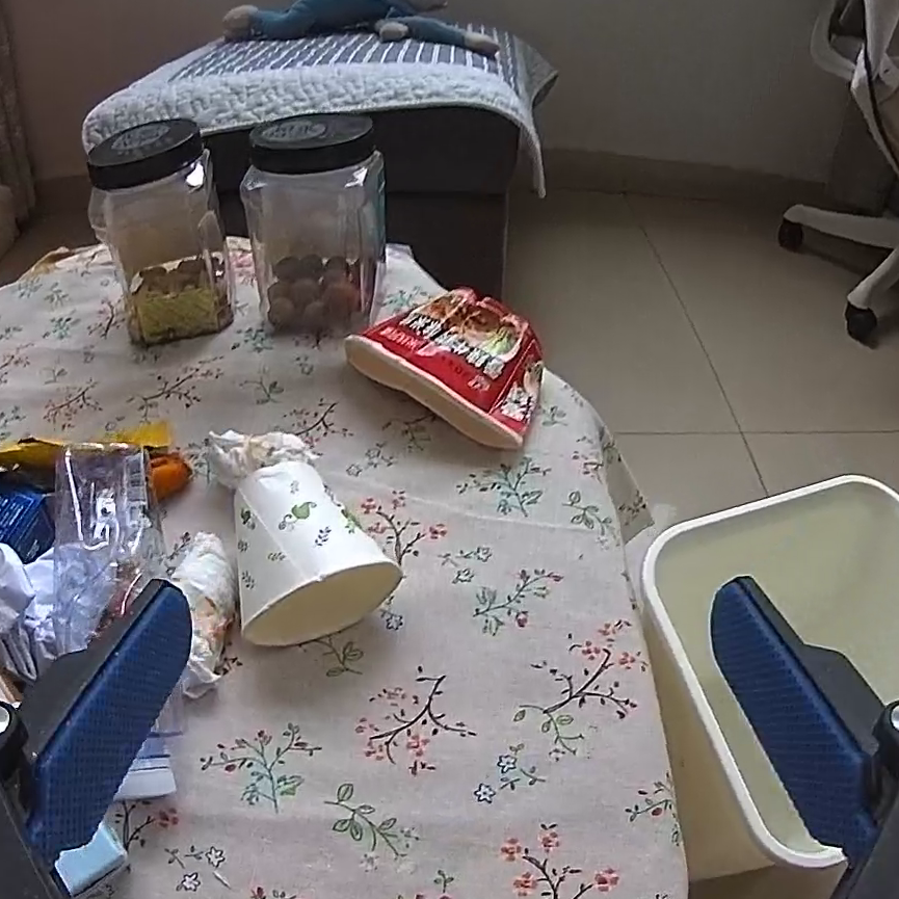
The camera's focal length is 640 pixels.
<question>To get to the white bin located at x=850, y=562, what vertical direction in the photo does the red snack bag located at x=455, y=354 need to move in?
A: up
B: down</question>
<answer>B</answer>
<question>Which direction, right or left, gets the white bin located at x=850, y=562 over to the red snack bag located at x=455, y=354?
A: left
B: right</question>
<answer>A</answer>
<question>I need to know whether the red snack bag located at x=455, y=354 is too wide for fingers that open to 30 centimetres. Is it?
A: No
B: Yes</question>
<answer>A</answer>
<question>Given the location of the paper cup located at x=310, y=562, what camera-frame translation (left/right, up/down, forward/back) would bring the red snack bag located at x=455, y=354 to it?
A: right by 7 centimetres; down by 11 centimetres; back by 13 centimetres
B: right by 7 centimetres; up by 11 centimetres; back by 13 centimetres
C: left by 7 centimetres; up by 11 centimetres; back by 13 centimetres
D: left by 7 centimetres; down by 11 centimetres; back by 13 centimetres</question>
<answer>D</answer>
